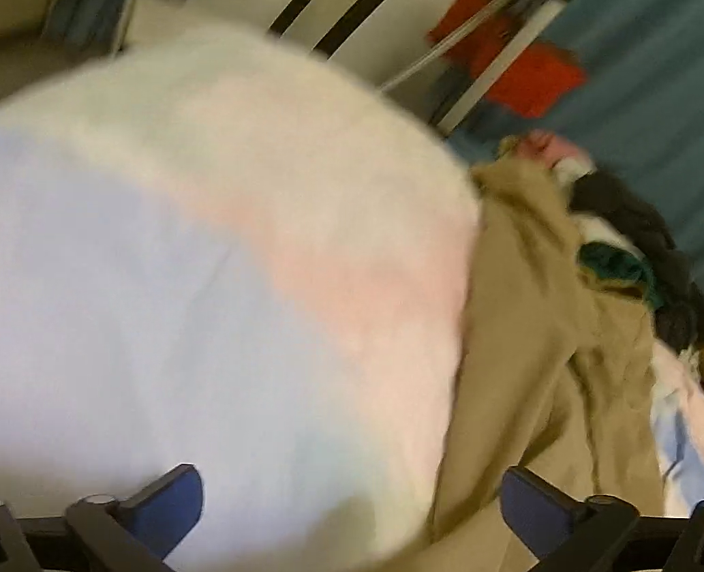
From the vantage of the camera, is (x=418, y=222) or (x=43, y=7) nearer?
(x=418, y=222)

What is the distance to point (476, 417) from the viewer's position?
295mm

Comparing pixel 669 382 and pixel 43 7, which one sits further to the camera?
pixel 43 7

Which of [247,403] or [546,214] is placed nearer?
[247,403]

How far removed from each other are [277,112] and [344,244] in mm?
137

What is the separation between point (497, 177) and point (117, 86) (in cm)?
35.9

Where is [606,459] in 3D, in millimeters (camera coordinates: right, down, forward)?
(212, 138, 363)

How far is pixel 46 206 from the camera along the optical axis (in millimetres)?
207

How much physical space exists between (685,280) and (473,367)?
1.181 meters

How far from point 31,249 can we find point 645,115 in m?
1.615

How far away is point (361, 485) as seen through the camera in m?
0.223

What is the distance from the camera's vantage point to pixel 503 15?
0.916 meters

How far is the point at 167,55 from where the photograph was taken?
0.376 meters

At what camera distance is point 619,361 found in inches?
18.90

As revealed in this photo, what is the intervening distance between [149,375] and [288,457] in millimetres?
70

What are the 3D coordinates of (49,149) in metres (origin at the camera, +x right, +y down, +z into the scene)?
(-0.161, -0.078, 0.230)

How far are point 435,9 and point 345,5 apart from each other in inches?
21.29

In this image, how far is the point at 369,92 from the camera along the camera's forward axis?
0.540 meters

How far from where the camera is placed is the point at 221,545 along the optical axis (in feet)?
0.558

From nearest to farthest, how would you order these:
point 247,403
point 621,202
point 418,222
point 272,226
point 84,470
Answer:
point 84,470 < point 247,403 < point 272,226 < point 418,222 < point 621,202

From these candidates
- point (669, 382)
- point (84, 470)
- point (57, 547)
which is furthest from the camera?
point (669, 382)

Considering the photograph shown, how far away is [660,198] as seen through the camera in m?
1.430

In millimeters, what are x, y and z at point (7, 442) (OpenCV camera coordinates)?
(-120, 50, 139)
